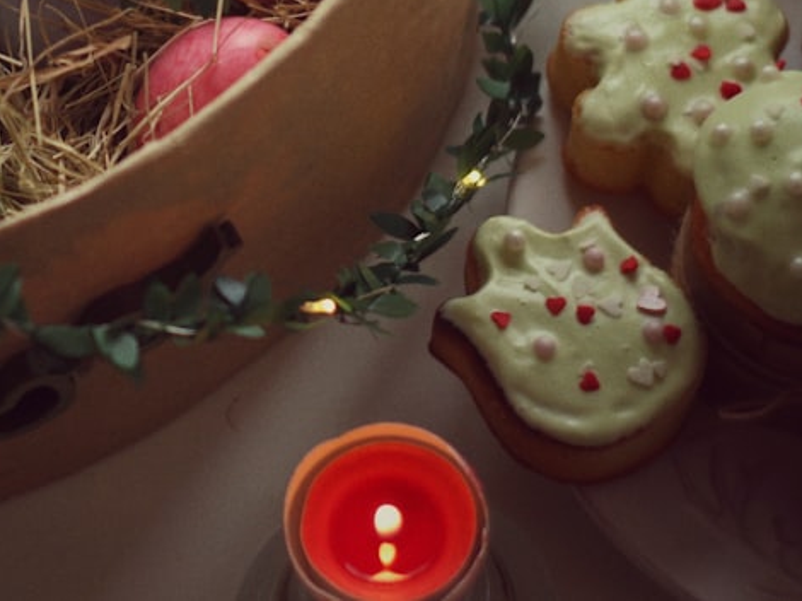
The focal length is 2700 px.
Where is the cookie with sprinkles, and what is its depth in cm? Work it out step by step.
Position in the image: (572, 347)
Edges: (473, 238), (664, 446)
Size in the image = √((664 - 473)² + (446 - 238)²) = 282 px
Real size ≈ 6.0 cm
Depth = focal length × real size / size in the image = 2700 × 6.0 / 282 = 57.4 cm
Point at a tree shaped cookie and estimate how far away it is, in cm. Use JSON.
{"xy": [656, 74], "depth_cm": 60.1}
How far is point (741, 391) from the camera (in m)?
0.59
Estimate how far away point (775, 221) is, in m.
0.55
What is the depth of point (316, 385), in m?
0.64
